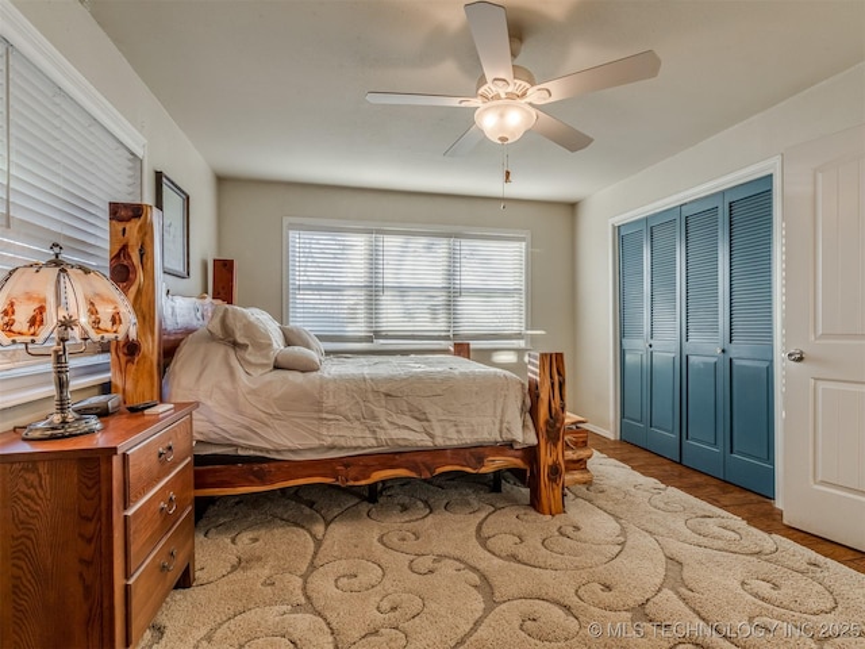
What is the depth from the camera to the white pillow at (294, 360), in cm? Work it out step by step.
Edges: (275, 356), (320, 362)
True size across the view ≈ 24.7 cm
Apparent size = √((320 - 275)² + (362 - 356)²) = 45 px
Focal length ≈ 460 px
Distance = focal length × true size / apparent size = 460 × 24.7 / 45 = 252.5 cm
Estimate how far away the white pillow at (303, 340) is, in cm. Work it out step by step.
Edges: (281, 325), (324, 356)
True size across the view ≈ 36.0 cm
Apparent size = √((324 - 281)² + (356 - 325)²) = 53 px
Distance = focal length × true size / apparent size = 460 × 36.0 / 53 = 312.5 cm
